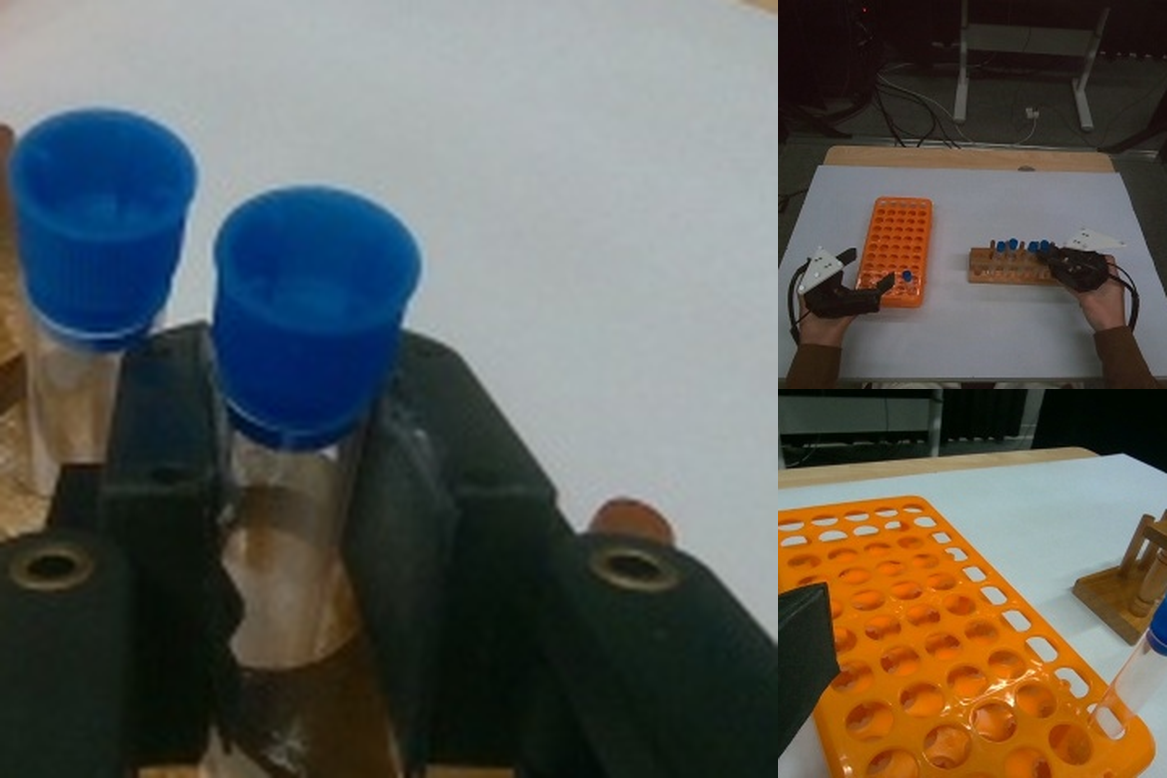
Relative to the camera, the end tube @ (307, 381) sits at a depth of 68 mm.
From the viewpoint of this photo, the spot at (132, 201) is 74 mm away.
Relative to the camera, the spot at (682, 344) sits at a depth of 258 mm.
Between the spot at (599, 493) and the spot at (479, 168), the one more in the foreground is the spot at (599, 493).
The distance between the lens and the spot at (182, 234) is 72 mm.
